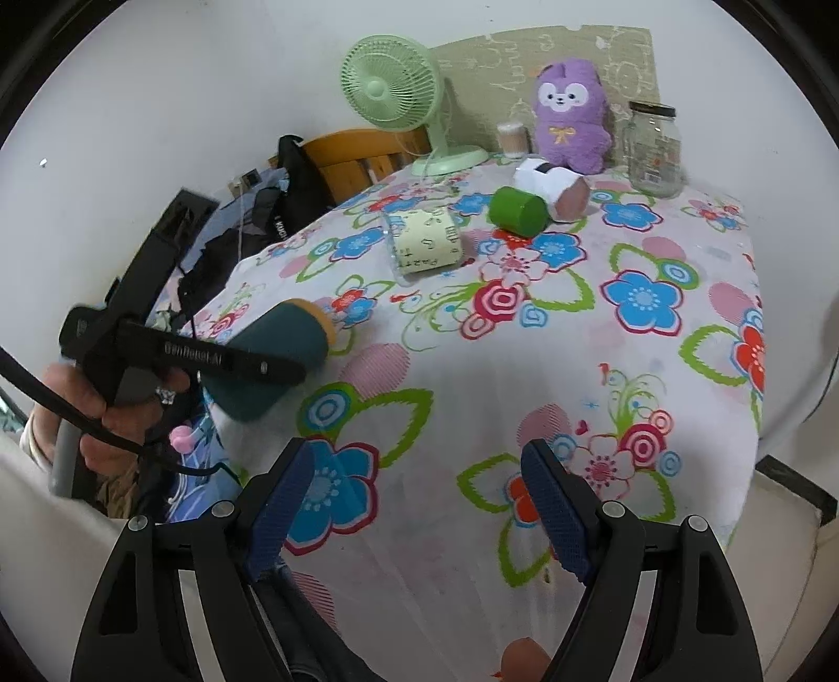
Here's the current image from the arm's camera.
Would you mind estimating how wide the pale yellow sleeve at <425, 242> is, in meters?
Just about 0.069 m.
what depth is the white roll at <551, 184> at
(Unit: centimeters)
29.2 cm, roughly.
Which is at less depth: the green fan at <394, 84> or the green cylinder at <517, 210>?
The green cylinder, it seems.
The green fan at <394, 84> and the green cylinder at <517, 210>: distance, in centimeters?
They're about 36.7 cm apart.
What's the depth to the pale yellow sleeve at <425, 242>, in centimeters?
Around 28.6 cm.
